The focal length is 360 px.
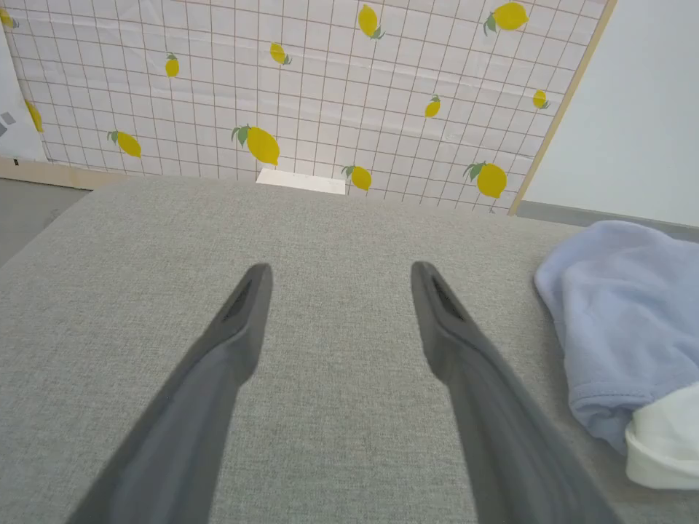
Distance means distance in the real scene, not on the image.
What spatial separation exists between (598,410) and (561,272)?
12.9cm

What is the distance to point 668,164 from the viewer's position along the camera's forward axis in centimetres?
106.6

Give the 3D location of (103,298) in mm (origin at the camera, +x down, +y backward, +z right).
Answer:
(25, -229, -163)

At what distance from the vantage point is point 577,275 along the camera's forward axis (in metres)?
0.267

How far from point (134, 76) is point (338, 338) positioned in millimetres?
795

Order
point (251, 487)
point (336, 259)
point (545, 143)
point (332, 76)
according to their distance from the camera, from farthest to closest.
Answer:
point (545, 143) > point (332, 76) > point (336, 259) > point (251, 487)

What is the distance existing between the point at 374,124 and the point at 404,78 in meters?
0.110

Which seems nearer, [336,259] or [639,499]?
[639,499]

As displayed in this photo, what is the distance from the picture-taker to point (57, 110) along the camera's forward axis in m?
0.750

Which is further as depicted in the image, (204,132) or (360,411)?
(204,132)

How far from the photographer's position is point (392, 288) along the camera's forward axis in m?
0.278

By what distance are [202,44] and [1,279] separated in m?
0.635

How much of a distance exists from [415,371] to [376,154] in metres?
0.691

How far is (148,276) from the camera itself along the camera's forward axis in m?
0.249

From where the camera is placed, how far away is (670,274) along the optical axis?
0.236 meters

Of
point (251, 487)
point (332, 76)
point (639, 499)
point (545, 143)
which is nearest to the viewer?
point (251, 487)

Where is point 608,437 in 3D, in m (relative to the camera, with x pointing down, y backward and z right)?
(0.093, -0.196, 0.136)

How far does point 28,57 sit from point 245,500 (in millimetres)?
980

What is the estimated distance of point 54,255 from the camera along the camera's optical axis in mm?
261

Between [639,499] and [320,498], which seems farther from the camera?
[639,499]

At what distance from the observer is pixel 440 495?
172 millimetres

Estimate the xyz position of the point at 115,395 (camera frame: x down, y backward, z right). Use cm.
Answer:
(7.0, -18.2, -12.3)

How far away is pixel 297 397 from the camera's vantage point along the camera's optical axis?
19.7 centimetres
